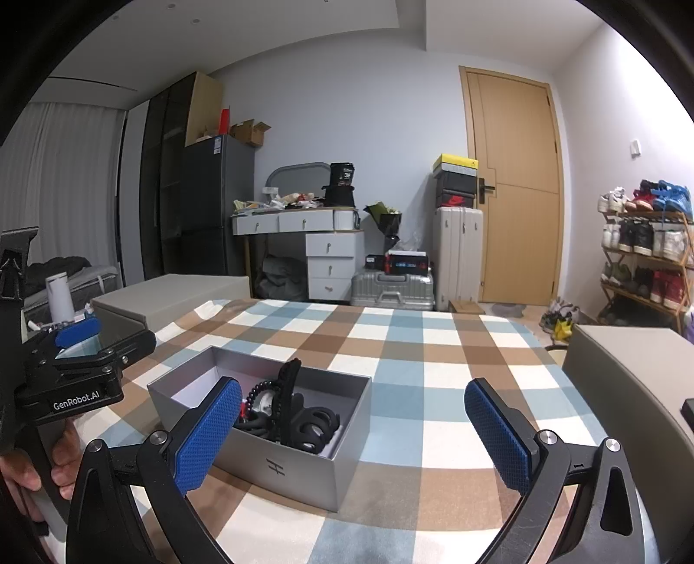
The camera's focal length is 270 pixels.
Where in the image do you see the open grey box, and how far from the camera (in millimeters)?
[304, 468], 136 millimeters
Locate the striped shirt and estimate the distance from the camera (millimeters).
I don't see any striped shirt in this image.
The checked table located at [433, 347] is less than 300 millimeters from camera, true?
no
